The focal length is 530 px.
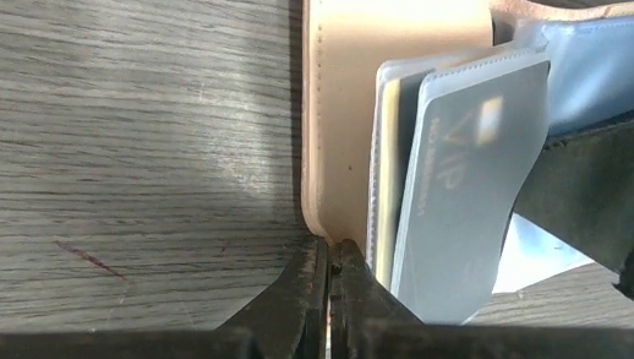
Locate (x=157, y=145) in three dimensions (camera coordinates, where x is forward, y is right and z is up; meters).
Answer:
(0.123, -0.037, 0.008)

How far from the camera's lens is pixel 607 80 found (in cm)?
15.8

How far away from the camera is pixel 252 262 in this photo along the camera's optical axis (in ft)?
0.467

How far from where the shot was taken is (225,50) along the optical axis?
12.5cm

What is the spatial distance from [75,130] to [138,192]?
19 millimetres

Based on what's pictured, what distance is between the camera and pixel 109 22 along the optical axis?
0.112m

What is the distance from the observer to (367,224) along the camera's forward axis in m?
0.144

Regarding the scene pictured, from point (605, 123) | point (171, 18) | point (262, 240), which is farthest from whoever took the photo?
point (605, 123)

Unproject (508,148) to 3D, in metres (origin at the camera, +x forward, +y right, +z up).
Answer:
(0.150, 0.055, 0.009)

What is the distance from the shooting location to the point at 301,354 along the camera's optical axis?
71 millimetres

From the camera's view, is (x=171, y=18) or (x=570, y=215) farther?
(x=570, y=215)

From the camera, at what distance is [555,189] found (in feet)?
0.539

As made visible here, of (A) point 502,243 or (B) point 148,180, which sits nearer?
(B) point 148,180

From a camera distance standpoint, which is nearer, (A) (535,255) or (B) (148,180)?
(B) (148,180)

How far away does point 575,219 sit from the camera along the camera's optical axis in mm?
168

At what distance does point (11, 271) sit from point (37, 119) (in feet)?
0.109

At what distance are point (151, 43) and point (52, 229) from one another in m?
0.046

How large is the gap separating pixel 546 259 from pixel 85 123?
0.159 metres

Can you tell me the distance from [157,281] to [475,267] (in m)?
0.099

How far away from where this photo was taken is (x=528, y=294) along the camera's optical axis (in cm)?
20.6

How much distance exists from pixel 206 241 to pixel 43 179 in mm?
40

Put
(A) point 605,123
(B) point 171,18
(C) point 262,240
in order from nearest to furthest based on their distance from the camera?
(B) point 171,18
(C) point 262,240
(A) point 605,123

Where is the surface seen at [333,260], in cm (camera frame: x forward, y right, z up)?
(12.9, 0.4, -2.0)
